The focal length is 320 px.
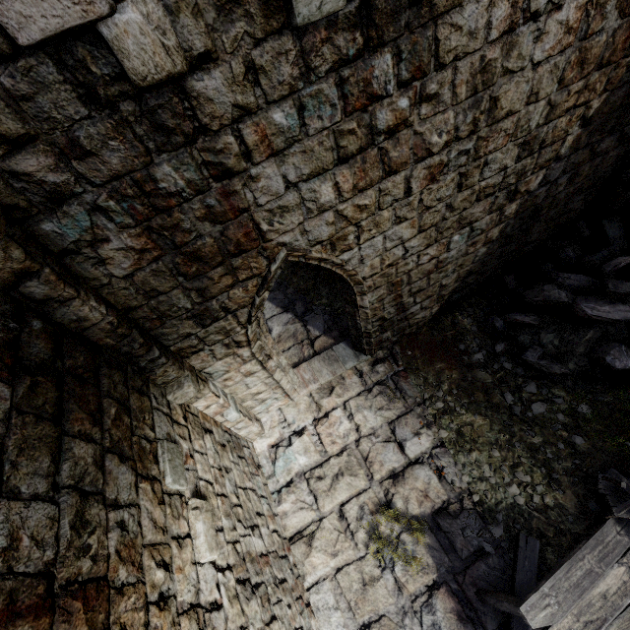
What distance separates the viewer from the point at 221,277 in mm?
3756

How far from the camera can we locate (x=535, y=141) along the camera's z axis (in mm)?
4371

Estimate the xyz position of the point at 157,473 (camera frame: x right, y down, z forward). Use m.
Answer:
(-1.67, 1.69, 3.35)

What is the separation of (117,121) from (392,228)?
3335mm

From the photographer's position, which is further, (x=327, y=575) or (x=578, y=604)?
(x=327, y=575)

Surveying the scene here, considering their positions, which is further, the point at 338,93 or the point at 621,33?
the point at 621,33

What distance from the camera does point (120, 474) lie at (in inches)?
112

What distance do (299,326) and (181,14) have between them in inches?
264

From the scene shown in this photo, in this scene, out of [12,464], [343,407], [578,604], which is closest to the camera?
[12,464]

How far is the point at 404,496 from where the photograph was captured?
19.3ft

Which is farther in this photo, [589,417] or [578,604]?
[589,417]

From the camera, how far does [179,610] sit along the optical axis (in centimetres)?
276

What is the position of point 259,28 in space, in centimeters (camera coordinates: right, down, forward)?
(-40, -209, 229)

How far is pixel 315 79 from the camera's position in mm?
2686

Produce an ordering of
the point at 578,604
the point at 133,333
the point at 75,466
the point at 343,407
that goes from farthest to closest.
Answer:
the point at 343,407
the point at 578,604
the point at 133,333
the point at 75,466

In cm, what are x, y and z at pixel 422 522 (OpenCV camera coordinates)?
(187, 359, 546)

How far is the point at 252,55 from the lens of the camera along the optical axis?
2.39 metres

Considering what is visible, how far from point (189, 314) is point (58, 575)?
2.57m

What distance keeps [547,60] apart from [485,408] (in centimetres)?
549

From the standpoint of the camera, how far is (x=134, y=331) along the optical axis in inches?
139

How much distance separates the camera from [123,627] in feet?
7.22

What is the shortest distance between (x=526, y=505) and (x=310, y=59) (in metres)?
7.05

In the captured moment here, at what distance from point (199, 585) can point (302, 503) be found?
10.8 feet
